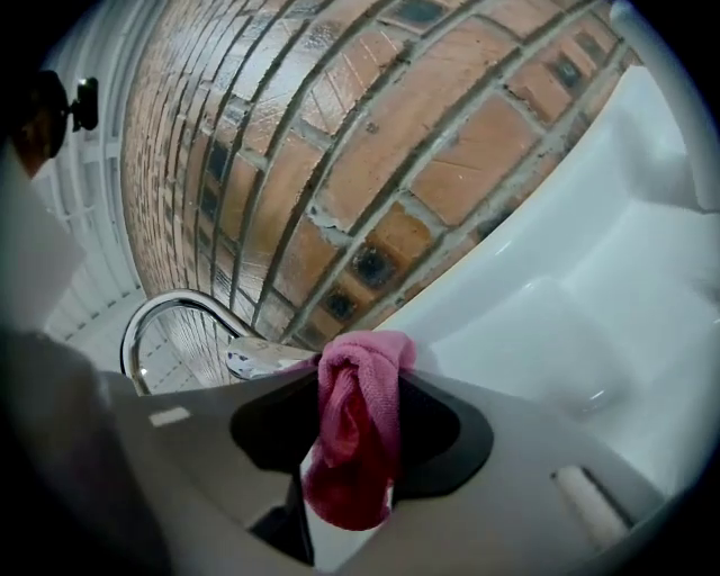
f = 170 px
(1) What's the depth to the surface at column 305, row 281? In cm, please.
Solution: In camera coordinates, the surface at column 305, row 281 has a depth of 19.3 centimetres.
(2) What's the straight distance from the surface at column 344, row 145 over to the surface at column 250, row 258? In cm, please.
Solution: The segment joining the surface at column 344, row 145 and the surface at column 250, row 258 has a length of 18.2 centimetres.
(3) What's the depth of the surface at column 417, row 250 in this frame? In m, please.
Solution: The camera sees the surface at column 417, row 250 at a depth of 0.137 metres.
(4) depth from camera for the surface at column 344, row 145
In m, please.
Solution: Measured from the camera, the surface at column 344, row 145 is 0.114 metres away.
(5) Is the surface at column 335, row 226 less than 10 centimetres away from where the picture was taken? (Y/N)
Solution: N
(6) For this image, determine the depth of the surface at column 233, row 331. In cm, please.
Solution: The surface at column 233, row 331 lies at roughly 15.7 centimetres from the camera.
